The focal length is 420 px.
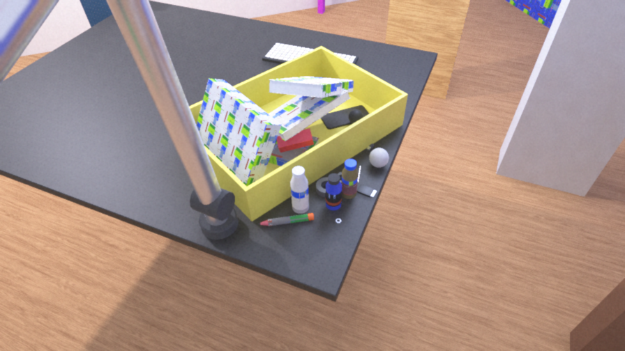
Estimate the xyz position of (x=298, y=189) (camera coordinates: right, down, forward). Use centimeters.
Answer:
(-3.6, 3.4, 104.5)

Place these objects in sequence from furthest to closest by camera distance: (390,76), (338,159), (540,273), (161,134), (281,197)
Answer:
(540,273) → (390,76) → (161,134) → (338,159) → (281,197)

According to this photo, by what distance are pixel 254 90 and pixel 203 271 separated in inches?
42.15

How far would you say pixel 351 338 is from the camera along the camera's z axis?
5.931 feet

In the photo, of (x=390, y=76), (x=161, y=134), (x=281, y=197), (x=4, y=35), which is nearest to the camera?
(x=4, y=35)

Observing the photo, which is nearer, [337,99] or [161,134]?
[337,99]

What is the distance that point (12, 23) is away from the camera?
471 millimetres

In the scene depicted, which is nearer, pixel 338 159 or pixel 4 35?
pixel 4 35

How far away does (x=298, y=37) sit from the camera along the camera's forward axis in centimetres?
178.4

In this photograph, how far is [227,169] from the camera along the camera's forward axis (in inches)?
42.03

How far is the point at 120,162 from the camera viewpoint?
1.268 meters

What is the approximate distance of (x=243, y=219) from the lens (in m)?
1.107

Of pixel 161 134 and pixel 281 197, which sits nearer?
pixel 281 197

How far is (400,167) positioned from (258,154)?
158.9 centimetres

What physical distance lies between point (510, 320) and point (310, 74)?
1.387 meters

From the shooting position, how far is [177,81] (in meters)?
0.741

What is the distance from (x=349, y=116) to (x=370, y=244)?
0.994 meters

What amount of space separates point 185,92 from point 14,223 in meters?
1.516

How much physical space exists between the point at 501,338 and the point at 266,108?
1396mm

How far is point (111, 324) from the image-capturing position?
187.5 centimetres

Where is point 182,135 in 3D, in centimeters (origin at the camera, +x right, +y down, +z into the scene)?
(-25.3, -7.8, 81.0)

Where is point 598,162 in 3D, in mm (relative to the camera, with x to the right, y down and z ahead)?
(1481, -67, 2162)

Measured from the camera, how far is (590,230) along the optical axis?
217.5 centimetres
